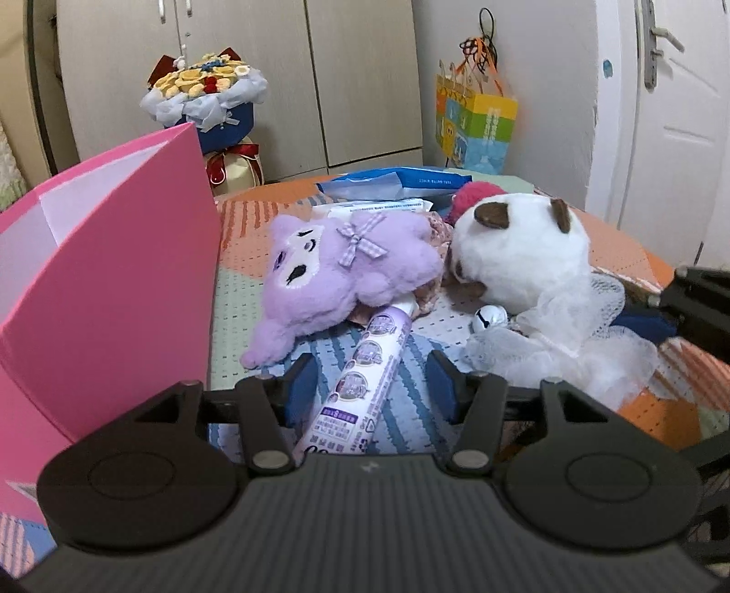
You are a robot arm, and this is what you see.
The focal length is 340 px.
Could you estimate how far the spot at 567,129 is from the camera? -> 0.541 metres.
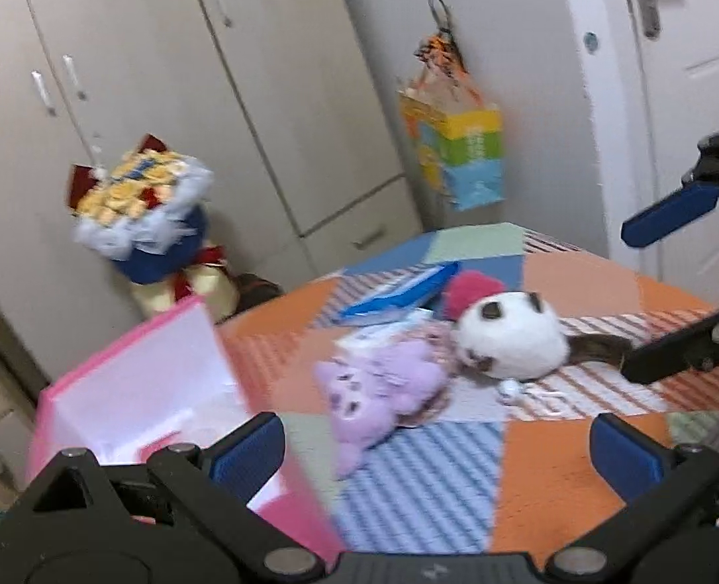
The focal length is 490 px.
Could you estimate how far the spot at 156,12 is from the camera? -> 0.867 metres.
